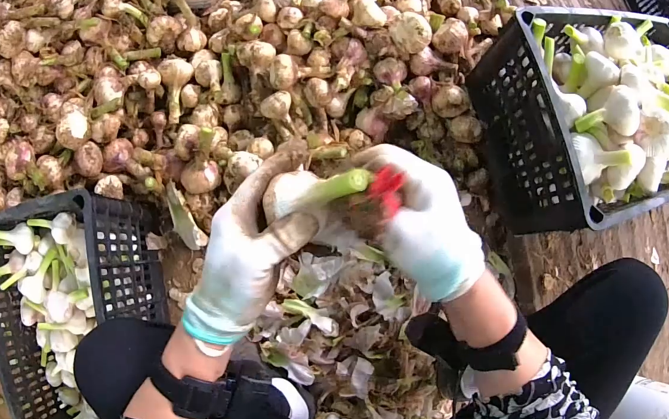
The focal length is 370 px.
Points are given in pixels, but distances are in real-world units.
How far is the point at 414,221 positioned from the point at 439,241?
0.021 meters

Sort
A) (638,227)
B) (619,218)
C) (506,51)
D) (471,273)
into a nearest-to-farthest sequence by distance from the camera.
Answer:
(471,273) < (619,218) < (506,51) < (638,227)

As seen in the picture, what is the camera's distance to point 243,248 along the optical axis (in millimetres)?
246

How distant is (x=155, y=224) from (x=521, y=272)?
67.8 centimetres

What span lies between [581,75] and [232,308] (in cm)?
51.7

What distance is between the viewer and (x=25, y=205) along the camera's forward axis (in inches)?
16.89

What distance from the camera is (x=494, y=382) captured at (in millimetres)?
259

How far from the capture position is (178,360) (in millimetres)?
249

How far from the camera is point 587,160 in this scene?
0.371 m

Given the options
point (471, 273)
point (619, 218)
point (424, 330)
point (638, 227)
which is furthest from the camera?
point (638, 227)

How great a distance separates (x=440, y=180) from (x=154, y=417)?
0.286 m

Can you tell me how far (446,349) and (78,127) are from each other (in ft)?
1.963

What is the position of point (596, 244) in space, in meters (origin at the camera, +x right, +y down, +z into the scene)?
(0.503, 0.061, 0.570)

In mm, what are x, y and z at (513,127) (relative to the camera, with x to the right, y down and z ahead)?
(276, -126, 508)

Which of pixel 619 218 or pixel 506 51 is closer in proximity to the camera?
pixel 619 218

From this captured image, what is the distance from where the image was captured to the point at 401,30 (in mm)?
526

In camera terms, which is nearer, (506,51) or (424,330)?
(424,330)

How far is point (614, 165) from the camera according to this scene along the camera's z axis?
1.157 ft

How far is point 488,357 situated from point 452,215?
0.396 ft

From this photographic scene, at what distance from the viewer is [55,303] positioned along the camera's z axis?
440 mm

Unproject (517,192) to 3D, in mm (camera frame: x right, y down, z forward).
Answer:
(297, -29, 541)

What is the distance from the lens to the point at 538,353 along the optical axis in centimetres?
25.6
